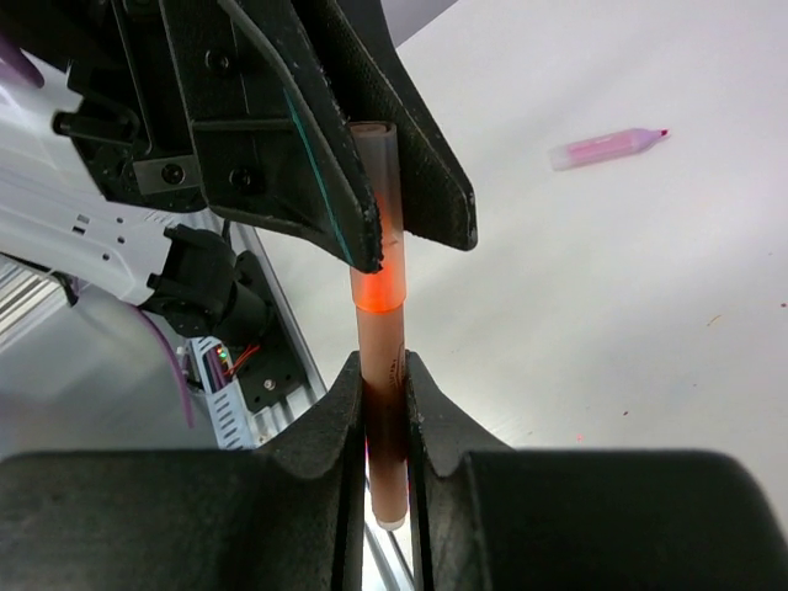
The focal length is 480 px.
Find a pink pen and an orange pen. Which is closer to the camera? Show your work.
Pink pen: pixel (628, 142), depth ≈ 44.3 cm
Orange pen: pixel (378, 292), depth ≈ 10.2 cm
Compare the depths: 10.2 < 44.3
Closer: orange pen
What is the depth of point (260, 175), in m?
0.12
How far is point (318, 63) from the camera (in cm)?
9.2
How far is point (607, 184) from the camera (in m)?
0.44
